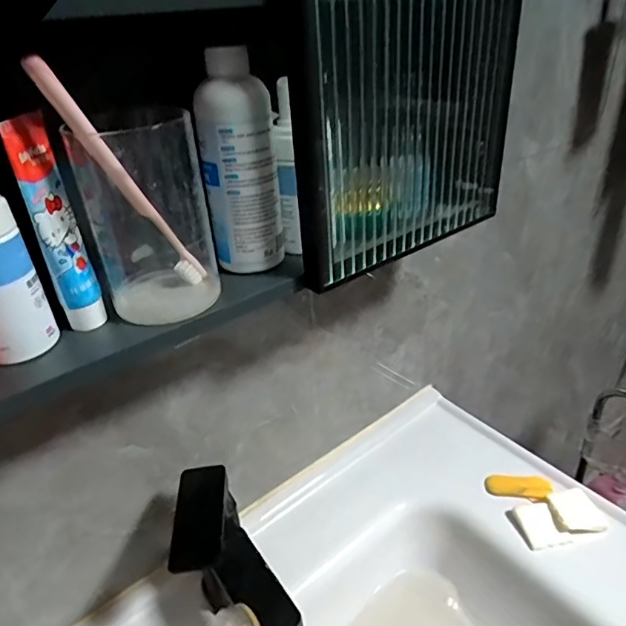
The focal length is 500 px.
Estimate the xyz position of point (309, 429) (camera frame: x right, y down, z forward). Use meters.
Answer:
(-0.004, 0.147, 0.626)

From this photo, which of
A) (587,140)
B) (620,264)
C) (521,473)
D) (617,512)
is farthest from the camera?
(620,264)

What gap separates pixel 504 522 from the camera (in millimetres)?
592

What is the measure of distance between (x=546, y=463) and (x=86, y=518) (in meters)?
0.544

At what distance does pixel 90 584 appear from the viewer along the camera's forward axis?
49.8 cm

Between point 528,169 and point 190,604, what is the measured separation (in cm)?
72.4

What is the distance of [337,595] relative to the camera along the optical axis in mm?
595

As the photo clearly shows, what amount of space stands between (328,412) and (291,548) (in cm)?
17.0

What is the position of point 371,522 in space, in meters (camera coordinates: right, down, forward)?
(0.073, 0.263, 0.625)

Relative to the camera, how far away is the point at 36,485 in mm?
421

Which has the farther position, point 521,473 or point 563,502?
point 521,473

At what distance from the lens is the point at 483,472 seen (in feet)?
2.168

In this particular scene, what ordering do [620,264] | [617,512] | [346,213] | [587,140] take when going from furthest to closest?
[620,264] > [587,140] > [617,512] > [346,213]

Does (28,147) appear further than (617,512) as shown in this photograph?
No

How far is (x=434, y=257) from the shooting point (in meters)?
0.667

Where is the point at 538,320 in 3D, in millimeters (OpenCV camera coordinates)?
(426, 15, 945)

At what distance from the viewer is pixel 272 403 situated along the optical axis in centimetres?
57.1

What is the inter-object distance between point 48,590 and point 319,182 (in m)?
0.451

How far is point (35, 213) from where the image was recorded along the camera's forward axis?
0.982 ft

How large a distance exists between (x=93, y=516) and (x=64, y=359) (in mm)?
205

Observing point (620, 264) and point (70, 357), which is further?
point (620, 264)

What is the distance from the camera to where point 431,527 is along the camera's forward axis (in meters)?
0.616

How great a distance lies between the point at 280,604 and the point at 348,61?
16.97 inches
